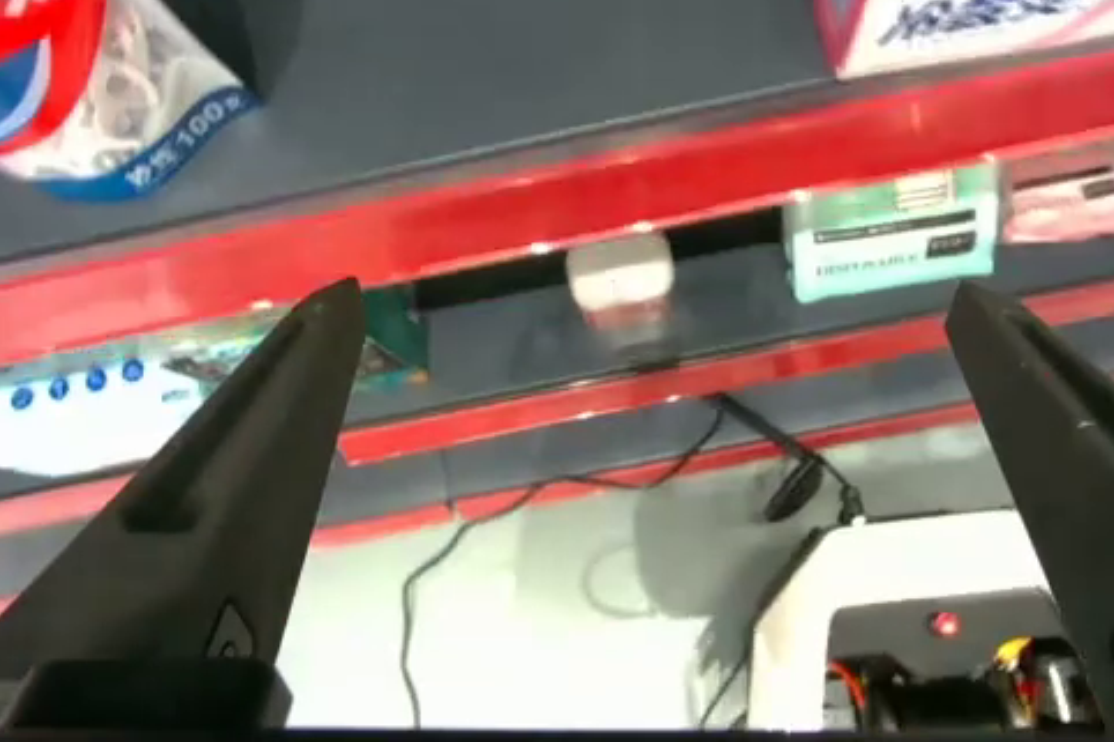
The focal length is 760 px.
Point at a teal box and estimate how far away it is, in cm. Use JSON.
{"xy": [890, 234], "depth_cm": 66.3}
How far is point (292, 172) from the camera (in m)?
0.292
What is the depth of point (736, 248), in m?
0.727
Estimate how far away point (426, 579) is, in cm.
111.1
